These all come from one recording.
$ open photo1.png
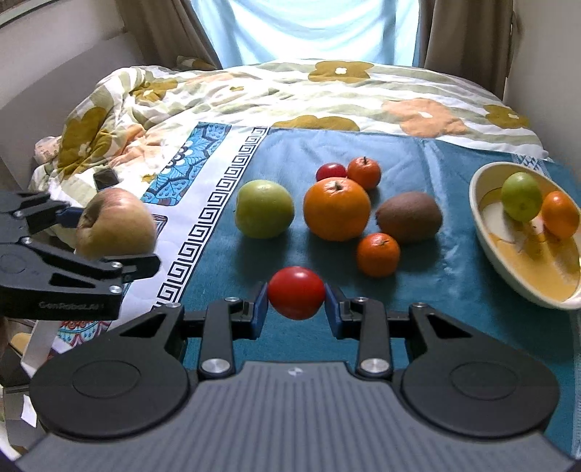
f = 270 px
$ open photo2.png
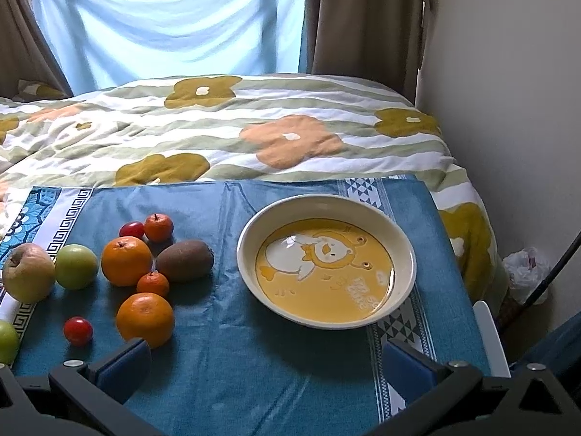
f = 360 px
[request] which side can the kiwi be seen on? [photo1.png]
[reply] Right.
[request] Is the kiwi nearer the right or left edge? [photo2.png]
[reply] Left.
